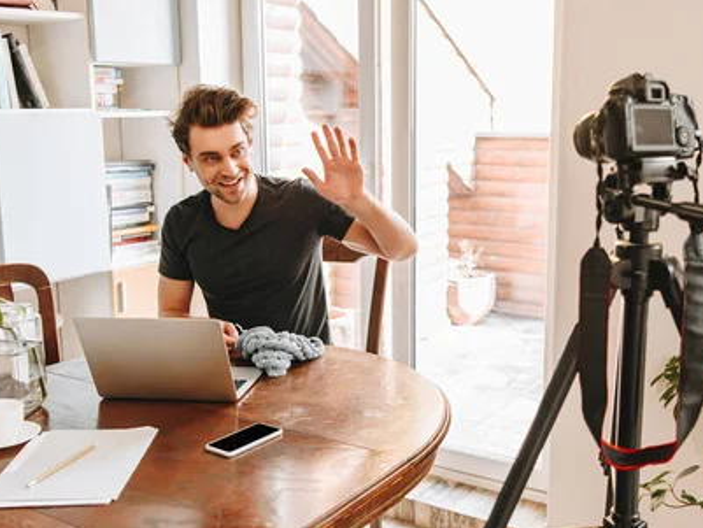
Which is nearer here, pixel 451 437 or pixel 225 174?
pixel 225 174

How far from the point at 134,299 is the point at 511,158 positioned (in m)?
1.42

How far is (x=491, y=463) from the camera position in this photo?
2.57 metres

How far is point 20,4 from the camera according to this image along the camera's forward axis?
2.57m

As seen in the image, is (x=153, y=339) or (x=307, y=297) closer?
(x=153, y=339)

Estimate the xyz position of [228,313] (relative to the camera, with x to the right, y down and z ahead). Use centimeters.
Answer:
(-32, 13, 209)

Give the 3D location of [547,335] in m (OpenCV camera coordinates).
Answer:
(0.56, 0.20, 2.25)

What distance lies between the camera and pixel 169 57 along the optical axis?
114 inches

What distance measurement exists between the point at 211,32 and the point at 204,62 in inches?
4.6

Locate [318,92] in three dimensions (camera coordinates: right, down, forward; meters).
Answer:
(-0.12, -0.62, 2.88)

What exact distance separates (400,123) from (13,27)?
1358mm

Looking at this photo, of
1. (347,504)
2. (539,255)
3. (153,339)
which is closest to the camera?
(347,504)

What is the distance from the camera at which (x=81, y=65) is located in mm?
2681

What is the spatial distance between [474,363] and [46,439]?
1.70m

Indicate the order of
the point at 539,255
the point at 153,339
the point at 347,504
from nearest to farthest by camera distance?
the point at 347,504
the point at 153,339
the point at 539,255

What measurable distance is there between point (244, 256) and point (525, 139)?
3.23 ft

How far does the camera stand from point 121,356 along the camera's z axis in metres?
1.45

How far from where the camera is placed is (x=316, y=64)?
113 inches

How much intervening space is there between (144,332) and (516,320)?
1.49 metres

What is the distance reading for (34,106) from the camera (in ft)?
8.59

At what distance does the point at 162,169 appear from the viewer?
9.94ft

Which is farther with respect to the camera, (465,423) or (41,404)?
(465,423)

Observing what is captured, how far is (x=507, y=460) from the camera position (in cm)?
255
